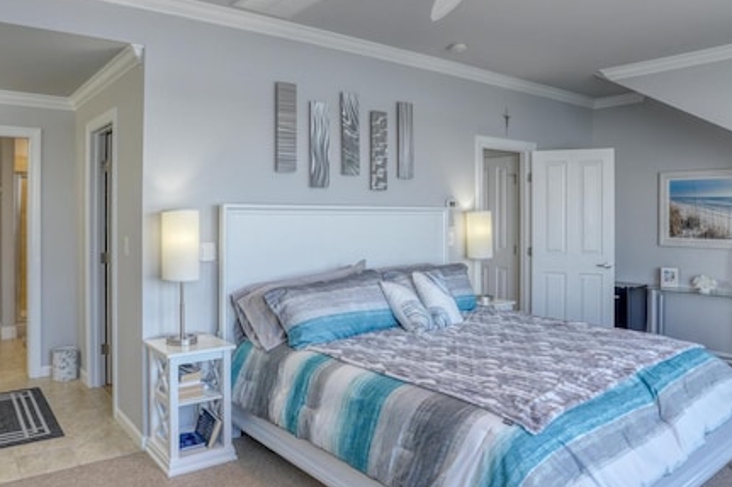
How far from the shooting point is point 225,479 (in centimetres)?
294

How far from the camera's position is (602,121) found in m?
6.22

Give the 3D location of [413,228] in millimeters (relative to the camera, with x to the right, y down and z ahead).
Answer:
(362, -124, 4466)

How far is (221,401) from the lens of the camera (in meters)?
3.14

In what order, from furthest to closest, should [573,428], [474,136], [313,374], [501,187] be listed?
[501,187] → [474,136] → [313,374] → [573,428]

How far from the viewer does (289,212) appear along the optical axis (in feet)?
12.2

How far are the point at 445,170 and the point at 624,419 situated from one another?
284cm

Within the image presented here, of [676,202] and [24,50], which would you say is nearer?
[24,50]

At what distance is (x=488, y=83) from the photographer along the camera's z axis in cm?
511

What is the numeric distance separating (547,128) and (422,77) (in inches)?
70.7

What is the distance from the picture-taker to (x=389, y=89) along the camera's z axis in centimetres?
435

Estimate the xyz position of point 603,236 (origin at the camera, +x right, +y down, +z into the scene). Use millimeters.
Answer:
(2143, -71, 5328)

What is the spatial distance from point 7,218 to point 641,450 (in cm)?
630

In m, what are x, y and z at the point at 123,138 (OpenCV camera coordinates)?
(-1.56, -0.67, 3.47)

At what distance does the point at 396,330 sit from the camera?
3.40 meters

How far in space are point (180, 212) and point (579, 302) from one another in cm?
389

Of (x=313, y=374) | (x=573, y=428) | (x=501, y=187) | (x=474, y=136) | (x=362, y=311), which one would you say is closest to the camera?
(x=573, y=428)

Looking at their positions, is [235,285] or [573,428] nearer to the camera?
[573,428]

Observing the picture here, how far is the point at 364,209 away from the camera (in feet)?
13.5

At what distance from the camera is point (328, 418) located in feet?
8.42

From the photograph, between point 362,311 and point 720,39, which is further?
point 720,39

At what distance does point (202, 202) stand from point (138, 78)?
83 cm

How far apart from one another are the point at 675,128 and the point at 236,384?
4.82m
